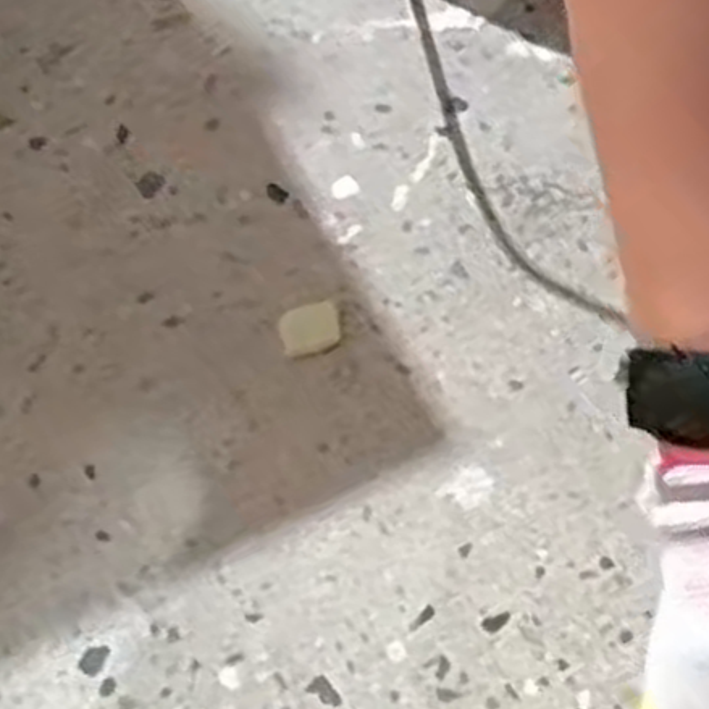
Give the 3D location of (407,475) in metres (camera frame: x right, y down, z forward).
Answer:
(0.019, 0.043, 0.431)

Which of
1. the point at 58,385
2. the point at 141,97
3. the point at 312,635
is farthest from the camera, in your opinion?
the point at 141,97

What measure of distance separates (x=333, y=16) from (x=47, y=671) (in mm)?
298

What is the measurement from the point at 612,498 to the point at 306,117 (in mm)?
203

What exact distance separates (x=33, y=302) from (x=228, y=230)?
0.08 meters

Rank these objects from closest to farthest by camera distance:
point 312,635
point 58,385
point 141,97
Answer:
point 312,635
point 58,385
point 141,97

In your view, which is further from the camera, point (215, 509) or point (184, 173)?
point (184, 173)

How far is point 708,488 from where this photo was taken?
304 mm

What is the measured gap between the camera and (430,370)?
1.475ft

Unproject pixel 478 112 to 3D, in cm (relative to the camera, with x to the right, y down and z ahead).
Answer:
(5.2, -10.2, 50.4)

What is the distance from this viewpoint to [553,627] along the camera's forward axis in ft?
1.33

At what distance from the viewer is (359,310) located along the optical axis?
464 millimetres

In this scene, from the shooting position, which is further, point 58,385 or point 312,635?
point 58,385

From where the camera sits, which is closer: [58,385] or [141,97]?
[58,385]

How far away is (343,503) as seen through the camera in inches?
16.87

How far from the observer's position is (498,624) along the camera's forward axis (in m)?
0.41

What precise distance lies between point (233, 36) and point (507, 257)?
162 millimetres

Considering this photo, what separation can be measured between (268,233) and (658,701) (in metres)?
0.24

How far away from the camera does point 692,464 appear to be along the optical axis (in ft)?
1.01

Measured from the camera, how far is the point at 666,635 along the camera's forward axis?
0.32 meters

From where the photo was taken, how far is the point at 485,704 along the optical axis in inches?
15.49

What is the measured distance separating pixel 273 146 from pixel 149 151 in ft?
0.17

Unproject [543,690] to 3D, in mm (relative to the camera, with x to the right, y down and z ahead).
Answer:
(62, 109, 396)
